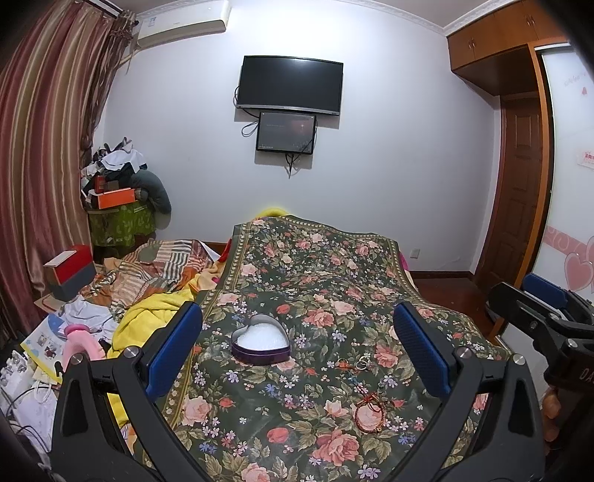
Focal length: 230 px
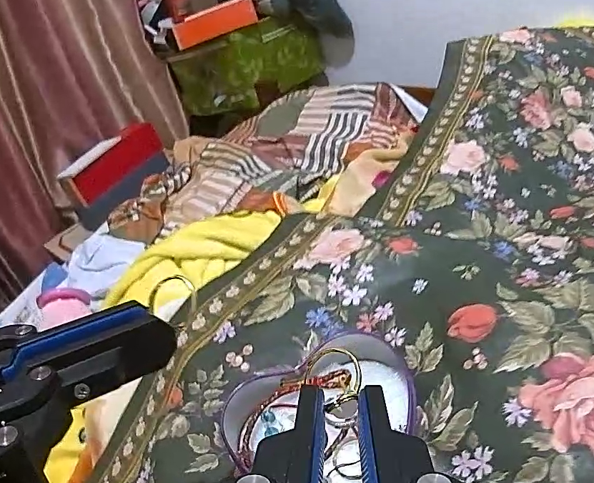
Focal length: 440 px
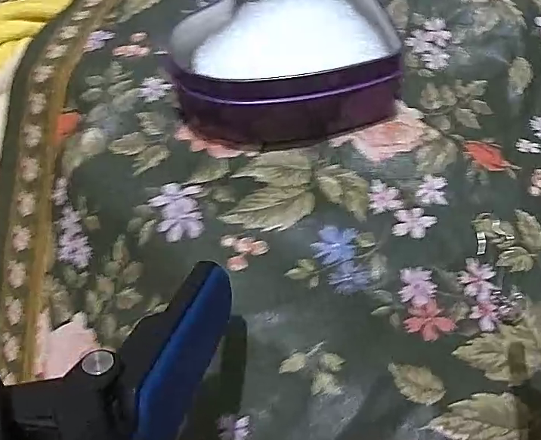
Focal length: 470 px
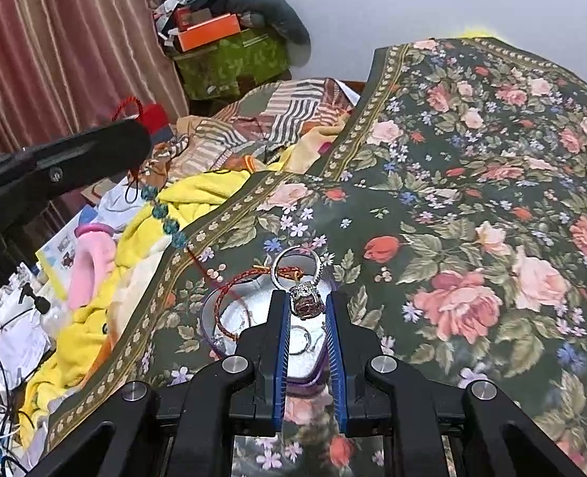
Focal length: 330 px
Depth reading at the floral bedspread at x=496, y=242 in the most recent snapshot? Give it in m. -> About 0.23 meters from the camera.
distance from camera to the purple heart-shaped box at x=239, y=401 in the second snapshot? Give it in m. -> 0.22 meters or so.
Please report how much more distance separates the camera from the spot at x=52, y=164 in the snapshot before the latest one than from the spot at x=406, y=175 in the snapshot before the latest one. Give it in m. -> By about 0.03 meters.
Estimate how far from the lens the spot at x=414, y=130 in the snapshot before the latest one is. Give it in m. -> Around 0.19 meters.
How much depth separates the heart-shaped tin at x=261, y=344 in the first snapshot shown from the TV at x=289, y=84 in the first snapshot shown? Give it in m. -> The TV at x=289, y=84 in the first snapshot shown is farther by 0.97 meters.
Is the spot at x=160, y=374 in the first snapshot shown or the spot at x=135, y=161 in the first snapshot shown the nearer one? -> the spot at x=160, y=374 in the first snapshot shown
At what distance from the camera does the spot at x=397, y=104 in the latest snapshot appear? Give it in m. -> Its depth is about 0.49 meters.
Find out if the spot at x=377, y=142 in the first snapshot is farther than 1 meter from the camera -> yes
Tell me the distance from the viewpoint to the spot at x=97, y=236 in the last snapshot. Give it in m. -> 0.57 meters or so.
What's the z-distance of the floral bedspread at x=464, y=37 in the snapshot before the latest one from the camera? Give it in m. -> Its depth is about 0.21 meters.
